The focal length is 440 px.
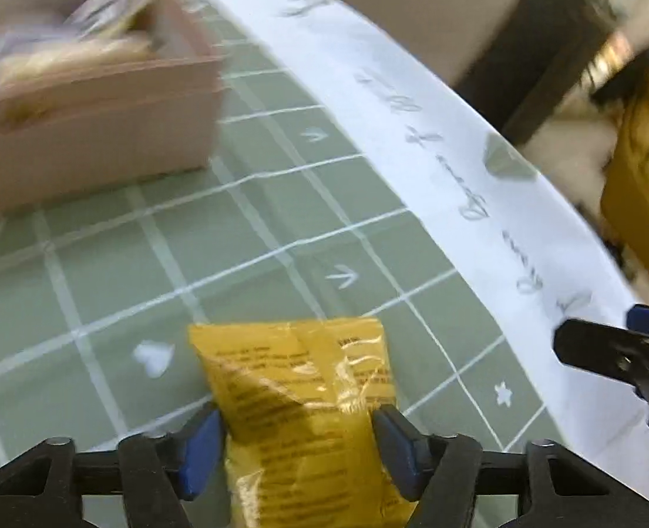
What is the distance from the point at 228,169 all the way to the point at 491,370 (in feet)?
0.592

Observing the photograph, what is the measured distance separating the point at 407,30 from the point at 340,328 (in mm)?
917

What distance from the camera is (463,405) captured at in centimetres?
20.3

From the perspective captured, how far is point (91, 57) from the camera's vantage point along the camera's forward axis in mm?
200

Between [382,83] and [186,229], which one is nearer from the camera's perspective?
[186,229]

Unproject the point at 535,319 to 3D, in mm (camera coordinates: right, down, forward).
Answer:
(135, 32, 256)

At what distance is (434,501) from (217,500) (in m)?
0.100

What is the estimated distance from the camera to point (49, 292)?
16.3cm

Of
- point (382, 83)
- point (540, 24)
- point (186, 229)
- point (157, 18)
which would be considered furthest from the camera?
point (540, 24)

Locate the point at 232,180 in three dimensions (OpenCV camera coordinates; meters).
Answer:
(-0.049, -0.046, 0.232)

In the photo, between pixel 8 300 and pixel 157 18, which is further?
pixel 157 18

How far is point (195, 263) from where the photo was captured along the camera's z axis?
19.6 cm

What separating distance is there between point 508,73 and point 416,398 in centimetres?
189.2

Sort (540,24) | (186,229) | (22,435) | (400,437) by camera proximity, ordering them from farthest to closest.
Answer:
(540,24)
(186,229)
(22,435)
(400,437)

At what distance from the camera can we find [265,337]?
0.483 feet

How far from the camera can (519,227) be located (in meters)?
0.291

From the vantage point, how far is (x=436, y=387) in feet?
0.667

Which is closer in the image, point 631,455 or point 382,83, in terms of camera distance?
point 631,455

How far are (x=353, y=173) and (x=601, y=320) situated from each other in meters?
0.191

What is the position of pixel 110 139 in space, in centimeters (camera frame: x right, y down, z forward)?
(-9.5, -5.9, 17.7)

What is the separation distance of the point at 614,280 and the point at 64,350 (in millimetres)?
339

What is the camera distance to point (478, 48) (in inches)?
30.39

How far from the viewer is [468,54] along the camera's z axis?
2.579 feet
